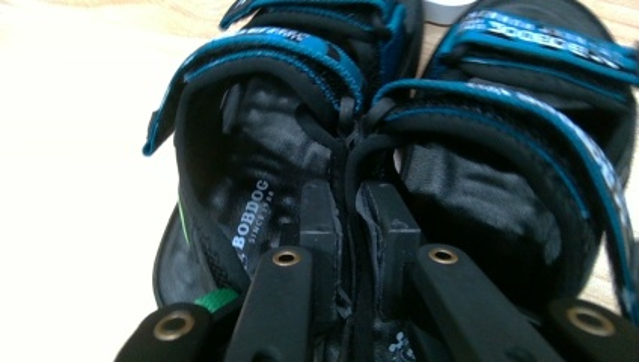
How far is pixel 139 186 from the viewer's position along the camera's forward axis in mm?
181

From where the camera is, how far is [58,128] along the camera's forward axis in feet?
0.672

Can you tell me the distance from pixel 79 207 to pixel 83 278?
41mm

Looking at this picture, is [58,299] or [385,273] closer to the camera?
[385,273]

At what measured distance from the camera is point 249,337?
1.94 inches

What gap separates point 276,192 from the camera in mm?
119

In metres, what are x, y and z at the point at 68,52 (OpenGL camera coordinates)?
(-0.174, 0.089, -0.226)

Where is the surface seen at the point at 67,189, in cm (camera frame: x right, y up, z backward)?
(-14.7, -0.5, -18.9)

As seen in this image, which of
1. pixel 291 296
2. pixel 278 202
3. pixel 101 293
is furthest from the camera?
pixel 101 293

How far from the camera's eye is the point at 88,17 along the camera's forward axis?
0.766 feet

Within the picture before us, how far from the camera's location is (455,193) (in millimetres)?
98

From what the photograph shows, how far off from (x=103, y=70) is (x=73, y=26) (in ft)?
0.178

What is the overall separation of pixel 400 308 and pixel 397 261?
1.2 cm

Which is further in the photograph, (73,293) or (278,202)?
(73,293)

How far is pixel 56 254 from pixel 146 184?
0.200ft

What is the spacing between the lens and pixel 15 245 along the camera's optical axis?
0.601 ft

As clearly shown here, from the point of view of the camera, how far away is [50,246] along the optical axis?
17.9 centimetres
